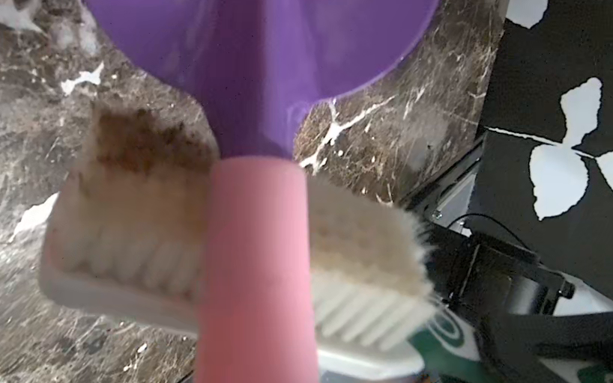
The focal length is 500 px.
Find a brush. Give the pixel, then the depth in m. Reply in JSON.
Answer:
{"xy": [355, 253], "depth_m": 0.108}

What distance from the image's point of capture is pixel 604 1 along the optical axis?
26.43 inches

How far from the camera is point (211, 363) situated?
75 mm

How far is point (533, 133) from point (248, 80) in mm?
758

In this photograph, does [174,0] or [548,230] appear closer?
[174,0]

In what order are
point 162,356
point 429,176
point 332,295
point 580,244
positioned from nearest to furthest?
1. point 332,295
2. point 162,356
3. point 429,176
4. point 580,244

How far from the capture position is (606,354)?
17.0 centimetres

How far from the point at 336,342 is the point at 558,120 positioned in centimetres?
72.7

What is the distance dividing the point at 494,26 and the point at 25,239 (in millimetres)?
601

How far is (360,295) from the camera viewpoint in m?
0.105

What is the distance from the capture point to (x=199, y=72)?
0.090m

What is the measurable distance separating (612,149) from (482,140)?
16.0 cm

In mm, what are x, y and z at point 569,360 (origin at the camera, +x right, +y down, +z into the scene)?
(76, 47, 165)

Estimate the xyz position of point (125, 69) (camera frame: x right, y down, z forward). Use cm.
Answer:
(-7.2, -4.5, 18.8)

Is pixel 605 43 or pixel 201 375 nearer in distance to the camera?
pixel 201 375

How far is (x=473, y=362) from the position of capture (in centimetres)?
14.3

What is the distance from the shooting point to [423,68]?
1.546 feet

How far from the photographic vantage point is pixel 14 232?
17.0cm
